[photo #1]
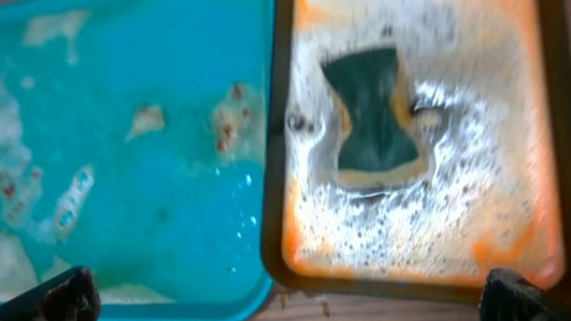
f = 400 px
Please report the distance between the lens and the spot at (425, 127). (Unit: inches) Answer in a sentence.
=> From the lens, the spot at (425, 127) is about 10.9 in away.
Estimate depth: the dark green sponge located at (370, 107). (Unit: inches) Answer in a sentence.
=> Looking through the camera, the dark green sponge located at (370, 107) is about 10.5 in away.
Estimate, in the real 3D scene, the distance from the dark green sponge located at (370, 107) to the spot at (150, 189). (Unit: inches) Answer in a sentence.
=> As the crow flies, the dark green sponge located at (370, 107) to the spot at (150, 189) is 7.5 in.
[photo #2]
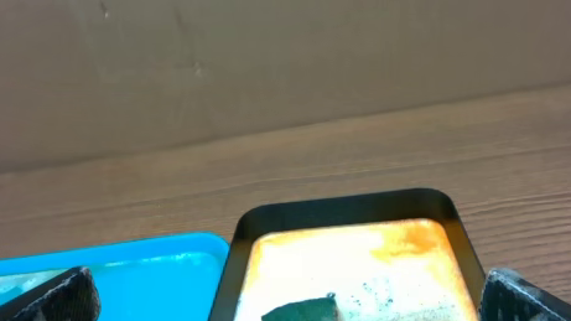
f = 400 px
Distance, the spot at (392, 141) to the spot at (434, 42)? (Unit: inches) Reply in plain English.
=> Straight-line distance, the spot at (392, 141) to the spot at (434, 42): 6.3 in.
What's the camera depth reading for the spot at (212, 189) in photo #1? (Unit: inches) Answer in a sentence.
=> Relative to the camera, the spot at (212, 189) in photo #1 sits at a depth of 12.5 in.
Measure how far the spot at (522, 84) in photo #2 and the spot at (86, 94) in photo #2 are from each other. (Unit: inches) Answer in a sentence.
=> The direct distance between the spot at (522, 84) in photo #2 and the spot at (86, 94) in photo #2 works out to 26.3 in.
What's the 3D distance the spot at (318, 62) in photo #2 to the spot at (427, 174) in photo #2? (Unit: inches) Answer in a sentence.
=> From the spot at (318, 62) in photo #2 to the spot at (427, 174) in photo #2 it is 9.3 in.
